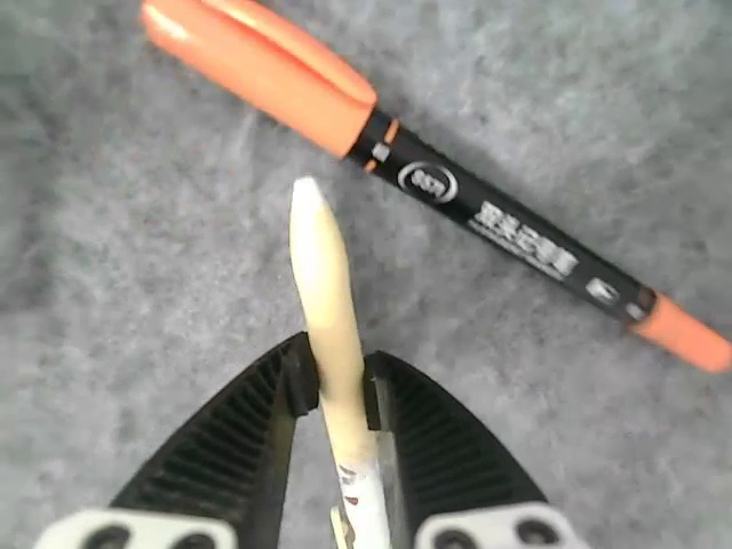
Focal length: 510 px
The orange pen at (436, 188) — depth? Measure in cm. 9.8
How far is point (544, 387) from the orange pen at (436, 188)? Measure in cm. 6.5
Assess if point (145, 438) is at a larger distance from the camera than the cream pen at (320, 264). Answer yes or no. yes
Note to self: check how much farther point (544, 387) is from the camera than point (486, 173). Measure in cm. 2.4
